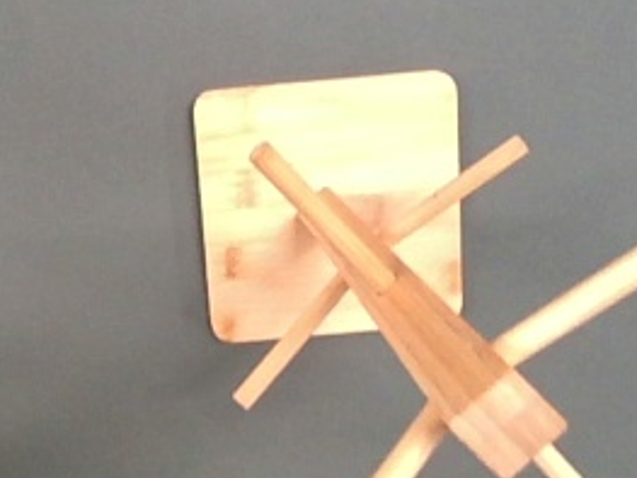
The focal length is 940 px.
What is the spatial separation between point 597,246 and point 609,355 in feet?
0.25

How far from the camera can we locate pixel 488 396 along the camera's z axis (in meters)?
0.27

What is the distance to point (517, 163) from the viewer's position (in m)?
0.62

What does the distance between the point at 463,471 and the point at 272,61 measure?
304 mm

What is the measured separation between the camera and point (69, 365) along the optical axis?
0.60 meters

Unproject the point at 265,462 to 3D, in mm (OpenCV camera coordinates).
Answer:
(-37, 150, 634)

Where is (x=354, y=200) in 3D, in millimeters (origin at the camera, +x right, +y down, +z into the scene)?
(20, -24, 601)

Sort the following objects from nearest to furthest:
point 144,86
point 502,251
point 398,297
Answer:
point 398,297, point 144,86, point 502,251

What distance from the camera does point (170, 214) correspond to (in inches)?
23.28

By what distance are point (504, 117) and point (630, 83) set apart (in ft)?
0.26

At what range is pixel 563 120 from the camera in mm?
621

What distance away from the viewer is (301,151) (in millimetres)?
588

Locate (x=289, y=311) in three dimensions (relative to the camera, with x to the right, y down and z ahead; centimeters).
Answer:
(-2.0, 4.6, 60.6)

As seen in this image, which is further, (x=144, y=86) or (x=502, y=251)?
(x=502, y=251)

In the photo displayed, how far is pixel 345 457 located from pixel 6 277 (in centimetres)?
25.6

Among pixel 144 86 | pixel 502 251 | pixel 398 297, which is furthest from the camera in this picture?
pixel 502 251

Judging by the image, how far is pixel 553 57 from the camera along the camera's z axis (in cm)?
61.2

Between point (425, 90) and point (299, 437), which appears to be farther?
point (299, 437)

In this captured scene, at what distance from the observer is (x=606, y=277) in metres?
0.29

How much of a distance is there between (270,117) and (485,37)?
0.465 feet

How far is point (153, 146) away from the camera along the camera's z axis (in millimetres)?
581

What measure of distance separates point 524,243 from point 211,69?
0.23 m
